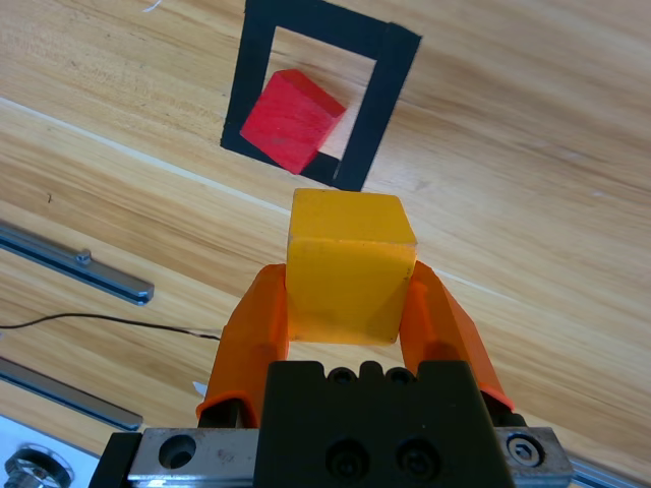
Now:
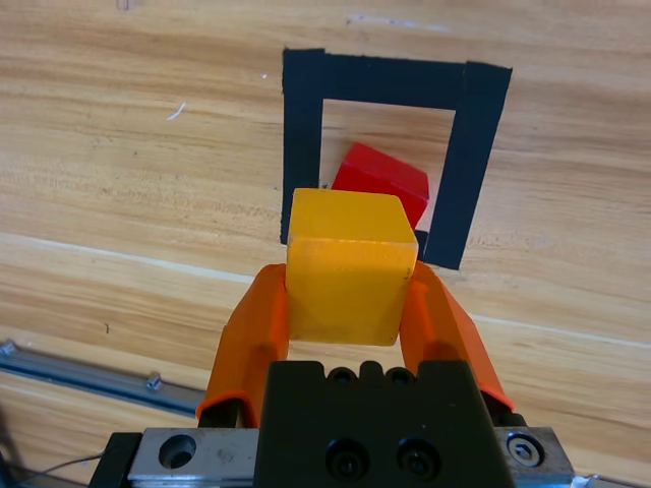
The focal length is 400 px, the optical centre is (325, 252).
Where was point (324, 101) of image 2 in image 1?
[277, 28]
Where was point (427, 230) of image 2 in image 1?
[339, 158]
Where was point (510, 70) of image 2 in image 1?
[420, 37]
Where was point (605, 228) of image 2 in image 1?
[471, 184]
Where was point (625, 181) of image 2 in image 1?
[489, 148]
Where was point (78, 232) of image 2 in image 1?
[40, 98]
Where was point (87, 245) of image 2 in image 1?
[47, 113]
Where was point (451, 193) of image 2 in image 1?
[362, 130]
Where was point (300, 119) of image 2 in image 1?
[254, 39]
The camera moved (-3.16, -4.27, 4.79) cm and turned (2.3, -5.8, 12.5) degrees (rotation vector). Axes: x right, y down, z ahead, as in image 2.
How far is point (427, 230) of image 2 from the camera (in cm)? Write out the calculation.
Same point in image 1: (339, 158)
Lens distortion: small
Corrected for the turn = (339, 158) rotated by (-2.3, 5.8, -12.5) degrees = (360, 169)
Parallax in x = 360 - 427 = -67 px
Pixels from centre = 360 - 325 = 35 px
Depth = (focal length * move right - pixels from centre * move ahead) / parallax = (400 * (-3.16) - 35 * 4.79) / (-67) = (-1264 - 167.65) / (-67) = -1431.65 / (-67) = 21.4 cm
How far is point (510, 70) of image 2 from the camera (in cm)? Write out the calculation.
Same point in image 1: (420, 37)
Lens distortion: small
Corrected for the turn = (420, 37) rotated by (-2.3, 5.8, -12.5) degrees = (413, 33)
Parallax in x = 413 - 510 = -97 px
Pixels from centre = 413 - 325 = 88 px
Depth = (focal length * move right - pixels from centre * move ahead) / parallax = (400 * (-3.16) - 88 * 4.79) / (-97) = (-1264 - 421.52) / (-97) = -1685.52 / (-97) = 17.4 cm
